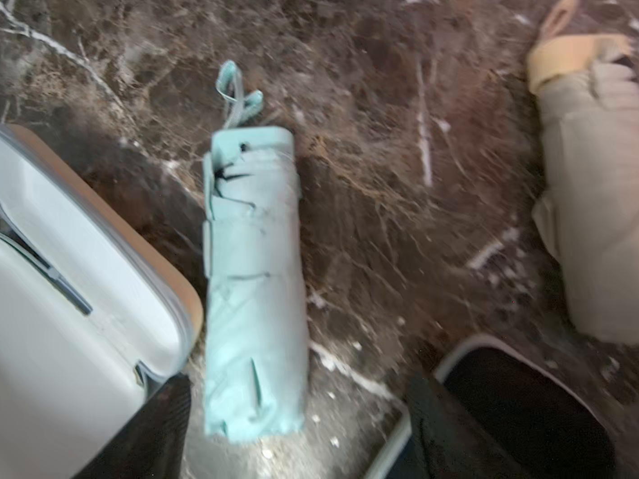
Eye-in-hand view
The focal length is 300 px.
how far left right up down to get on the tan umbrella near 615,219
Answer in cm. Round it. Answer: Correction is 16 centimeters to the right and 2 centimeters up.
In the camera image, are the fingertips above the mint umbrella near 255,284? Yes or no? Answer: No.
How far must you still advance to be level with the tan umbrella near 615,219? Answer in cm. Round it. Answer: Still 8 centimeters.
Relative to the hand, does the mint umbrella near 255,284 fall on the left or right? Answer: Left, judging by the image.
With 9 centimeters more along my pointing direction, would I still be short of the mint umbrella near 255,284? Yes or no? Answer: no
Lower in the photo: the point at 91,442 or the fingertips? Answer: The point at 91,442 is lower in the photo.
